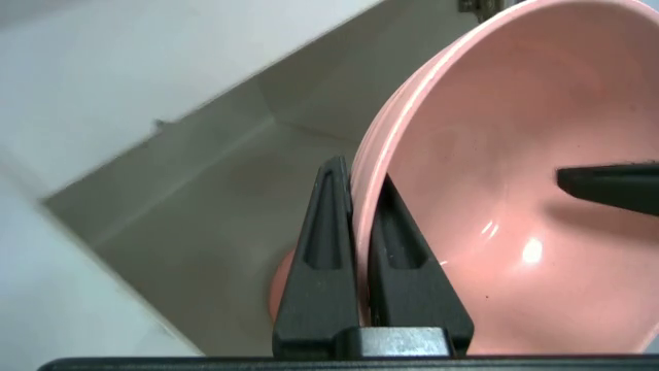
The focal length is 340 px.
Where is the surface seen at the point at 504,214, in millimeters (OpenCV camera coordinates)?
(86, 12, 163)

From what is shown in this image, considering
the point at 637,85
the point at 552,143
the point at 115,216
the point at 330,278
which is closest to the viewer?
the point at 330,278

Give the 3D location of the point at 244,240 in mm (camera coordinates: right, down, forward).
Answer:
(-120, 73, 488)

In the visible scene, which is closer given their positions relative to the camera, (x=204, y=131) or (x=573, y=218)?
(x=573, y=218)

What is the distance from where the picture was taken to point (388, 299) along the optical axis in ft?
0.227

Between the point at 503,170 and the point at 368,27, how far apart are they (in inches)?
13.37

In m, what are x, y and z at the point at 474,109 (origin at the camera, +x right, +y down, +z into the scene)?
(0.062, -0.034, 0.141)

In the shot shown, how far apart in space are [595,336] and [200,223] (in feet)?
1.679

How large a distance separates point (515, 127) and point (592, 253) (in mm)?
68

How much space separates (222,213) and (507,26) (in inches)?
20.01

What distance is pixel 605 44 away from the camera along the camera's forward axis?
0.110 meters

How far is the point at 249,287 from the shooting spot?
1.387ft

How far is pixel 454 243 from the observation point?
0.162 meters

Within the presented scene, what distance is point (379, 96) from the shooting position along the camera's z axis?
1.561 ft

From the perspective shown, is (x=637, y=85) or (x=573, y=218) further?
(x=573, y=218)

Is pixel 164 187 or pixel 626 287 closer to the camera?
pixel 626 287

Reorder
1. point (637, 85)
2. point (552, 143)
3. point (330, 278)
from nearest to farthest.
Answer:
point (330, 278)
point (637, 85)
point (552, 143)

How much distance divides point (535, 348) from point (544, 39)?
124mm

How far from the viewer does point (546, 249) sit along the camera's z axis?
0.158 m

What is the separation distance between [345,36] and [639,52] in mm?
400

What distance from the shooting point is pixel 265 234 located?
0.488 metres

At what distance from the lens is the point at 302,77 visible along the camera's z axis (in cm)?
57.5

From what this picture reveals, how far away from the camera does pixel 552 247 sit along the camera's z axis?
15.7cm
